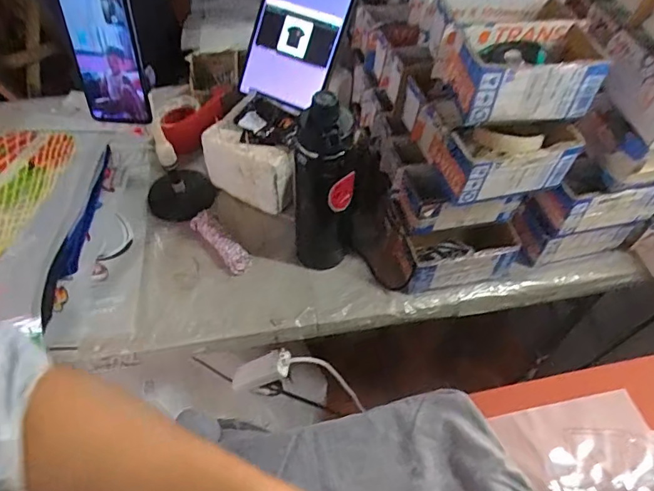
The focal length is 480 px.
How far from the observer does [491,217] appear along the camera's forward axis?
675mm

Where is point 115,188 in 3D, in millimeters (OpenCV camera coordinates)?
(-364, -98, 829)

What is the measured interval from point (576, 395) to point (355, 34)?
614 millimetres

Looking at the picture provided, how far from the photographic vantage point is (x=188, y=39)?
3.980 feet

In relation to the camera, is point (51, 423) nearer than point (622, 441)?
Yes

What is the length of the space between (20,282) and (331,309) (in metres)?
0.411

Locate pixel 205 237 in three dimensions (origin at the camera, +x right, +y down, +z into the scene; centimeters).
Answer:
(-19.0, -1.2, 75.3)

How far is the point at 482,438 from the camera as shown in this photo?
17.63 inches

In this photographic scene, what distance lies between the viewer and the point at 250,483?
306 mm

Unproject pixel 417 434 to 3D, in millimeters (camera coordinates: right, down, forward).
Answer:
(86, 180, 457)

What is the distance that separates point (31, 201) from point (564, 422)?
72.4cm

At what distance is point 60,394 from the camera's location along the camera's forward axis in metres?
0.305

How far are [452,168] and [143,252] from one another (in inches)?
19.32

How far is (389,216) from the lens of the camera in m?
0.748

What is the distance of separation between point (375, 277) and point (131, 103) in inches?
16.67

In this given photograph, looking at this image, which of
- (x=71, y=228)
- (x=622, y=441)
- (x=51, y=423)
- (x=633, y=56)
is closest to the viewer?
(x=51, y=423)

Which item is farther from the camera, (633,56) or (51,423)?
(633,56)

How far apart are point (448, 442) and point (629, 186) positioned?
16.55 inches

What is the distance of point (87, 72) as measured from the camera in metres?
0.579

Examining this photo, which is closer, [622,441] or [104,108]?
[622,441]

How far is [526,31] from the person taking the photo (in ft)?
1.911

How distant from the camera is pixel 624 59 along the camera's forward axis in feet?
1.902

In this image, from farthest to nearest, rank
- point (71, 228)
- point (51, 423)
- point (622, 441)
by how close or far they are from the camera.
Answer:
point (71, 228)
point (622, 441)
point (51, 423)
